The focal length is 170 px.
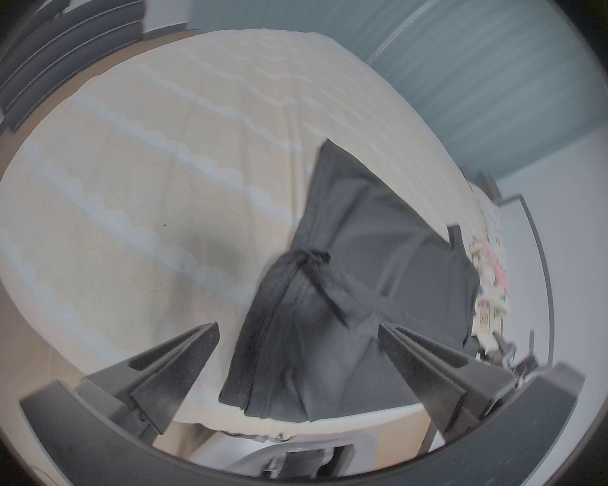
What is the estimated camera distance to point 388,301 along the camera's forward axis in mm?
180

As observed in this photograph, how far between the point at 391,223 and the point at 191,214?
0.751 feet

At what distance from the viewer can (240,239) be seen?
0.13 meters

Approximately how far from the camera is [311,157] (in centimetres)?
19.1

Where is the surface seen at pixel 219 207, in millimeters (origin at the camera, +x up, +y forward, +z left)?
(28, 124, 65)

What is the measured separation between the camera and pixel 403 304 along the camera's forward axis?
196mm

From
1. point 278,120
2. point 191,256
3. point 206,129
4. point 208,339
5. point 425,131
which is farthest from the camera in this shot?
point 425,131

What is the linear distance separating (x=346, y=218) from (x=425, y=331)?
20.6 centimetres

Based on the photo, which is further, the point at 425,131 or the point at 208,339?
the point at 425,131

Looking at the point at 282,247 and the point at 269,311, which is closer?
the point at 269,311

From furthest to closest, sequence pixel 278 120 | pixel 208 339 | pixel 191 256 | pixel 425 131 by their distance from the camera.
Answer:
pixel 425 131, pixel 278 120, pixel 191 256, pixel 208 339

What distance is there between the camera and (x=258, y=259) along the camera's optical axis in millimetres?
129

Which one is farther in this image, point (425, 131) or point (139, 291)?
point (425, 131)

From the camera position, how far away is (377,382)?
14.2 cm

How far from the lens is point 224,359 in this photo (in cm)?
9.7

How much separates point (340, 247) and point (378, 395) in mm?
164

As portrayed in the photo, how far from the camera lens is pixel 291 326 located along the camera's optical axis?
0.12 meters

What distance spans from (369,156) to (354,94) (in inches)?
9.53

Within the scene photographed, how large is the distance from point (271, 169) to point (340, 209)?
0.08 m

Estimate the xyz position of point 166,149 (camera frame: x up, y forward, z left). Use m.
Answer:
(0.080, 0.112, 0.116)

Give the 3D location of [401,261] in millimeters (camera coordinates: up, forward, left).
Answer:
(-24, 212, -128)

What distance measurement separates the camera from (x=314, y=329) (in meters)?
0.12

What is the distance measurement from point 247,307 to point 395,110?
770 mm
